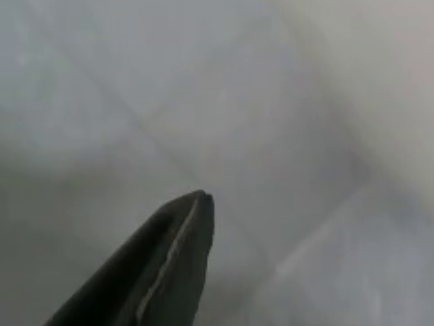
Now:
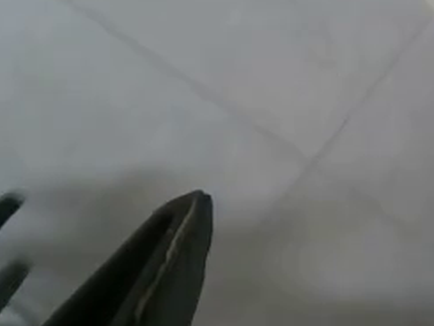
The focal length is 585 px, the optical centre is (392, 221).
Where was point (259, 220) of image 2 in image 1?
[75, 171]
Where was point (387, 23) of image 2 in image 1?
[232, 12]
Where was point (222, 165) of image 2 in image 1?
[48, 108]
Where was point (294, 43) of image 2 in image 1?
[145, 8]
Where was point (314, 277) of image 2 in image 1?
[120, 238]
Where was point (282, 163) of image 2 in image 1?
[110, 119]
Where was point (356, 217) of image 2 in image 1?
[173, 184]
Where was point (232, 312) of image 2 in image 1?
[26, 264]
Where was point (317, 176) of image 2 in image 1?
[143, 138]
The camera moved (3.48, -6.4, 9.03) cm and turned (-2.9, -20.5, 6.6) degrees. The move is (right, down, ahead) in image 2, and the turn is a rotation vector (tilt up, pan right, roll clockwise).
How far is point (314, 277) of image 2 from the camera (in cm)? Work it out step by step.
Same point in image 1: (120, 238)
Lens distortion: small
With the camera's turn undone = (120, 238) rotated by (2.9, 20.5, -6.6) degrees = (348, 225)
Disparity in y = 225 - 277 = -52 px
Pixels from centre = 225 - 221 = 4 px
Depth = (focal length * move down - pixels from centre * move ahead) / disparity = (585 * (-6.4) - 4 * 9.03) / (-52) = (-3744 - 36.12) / (-52) = -3780.12 / (-52) = 72.7 cm
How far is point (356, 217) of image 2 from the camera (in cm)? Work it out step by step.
Same point in image 1: (173, 184)
Lens distortion: small
With the camera's turn undone = (173, 184) rotated by (2.9, 20.5, -6.6) degrees = (387, 170)
Disparity in y = 170 - 217 = -47 px
Pixels from centre = 170 - 221 = -51 px
Depth = (focal length * move down - pixels from centre * move ahead) / disparity = (585 * (-6.4) - (-51) * 9.03) / (-47) = (-3744 - (-460.53)) / (-47) = -3283.47 / (-47) = 69.9 cm
